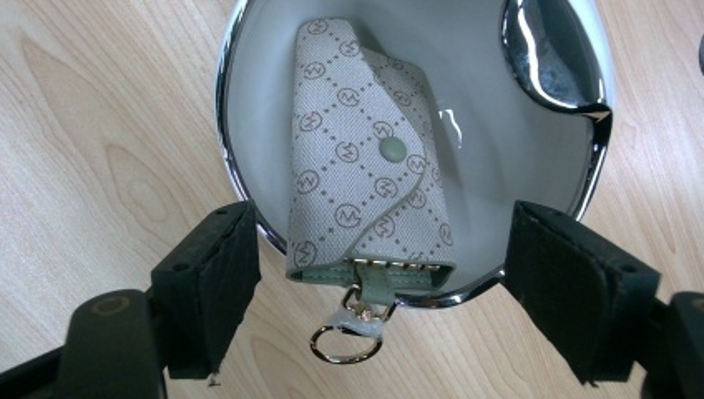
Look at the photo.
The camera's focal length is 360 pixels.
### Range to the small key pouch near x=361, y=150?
0.127 m

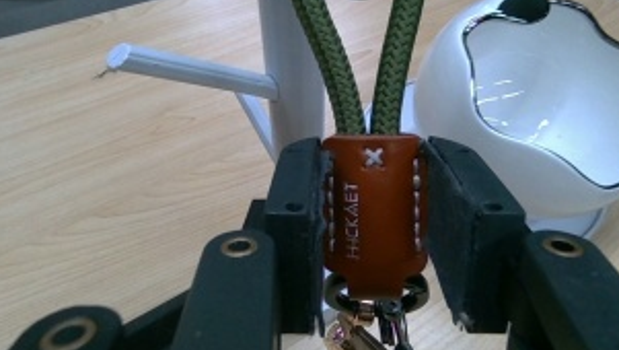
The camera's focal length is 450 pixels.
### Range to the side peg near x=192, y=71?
0.117 m

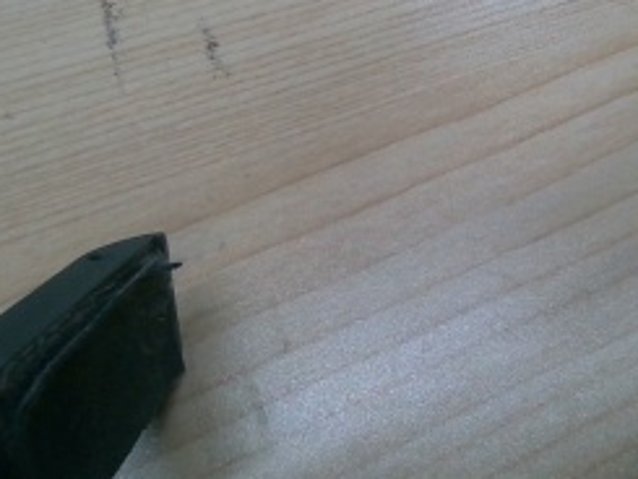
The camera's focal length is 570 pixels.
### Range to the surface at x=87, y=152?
0.121 m

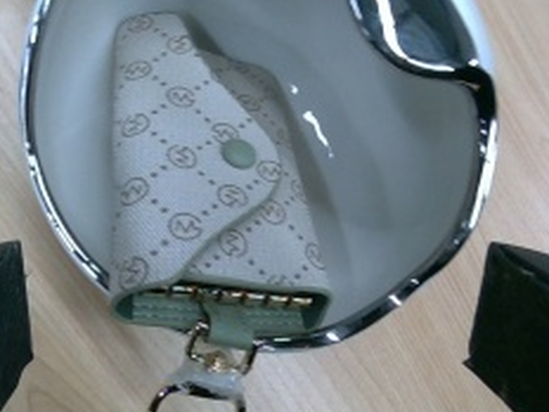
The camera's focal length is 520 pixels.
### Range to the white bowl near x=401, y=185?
0.170 m

